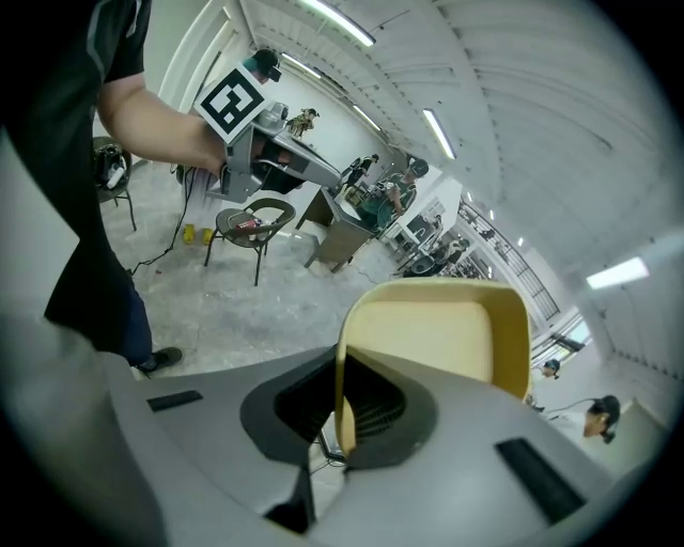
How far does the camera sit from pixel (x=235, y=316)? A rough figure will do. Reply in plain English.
Close to 0.99 m.
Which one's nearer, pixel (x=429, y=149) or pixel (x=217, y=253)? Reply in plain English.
Pixel (x=217, y=253) is in front.
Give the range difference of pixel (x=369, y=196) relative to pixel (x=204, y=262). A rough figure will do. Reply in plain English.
Pixel (x=369, y=196) is farther by 0.66 m.
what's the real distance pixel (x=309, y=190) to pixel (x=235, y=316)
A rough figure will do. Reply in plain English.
I'd say 2.98 m.
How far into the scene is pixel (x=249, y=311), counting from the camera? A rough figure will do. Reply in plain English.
Maybe 1.09 m.
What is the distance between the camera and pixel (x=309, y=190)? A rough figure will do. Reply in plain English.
I'd say 3.18 m.
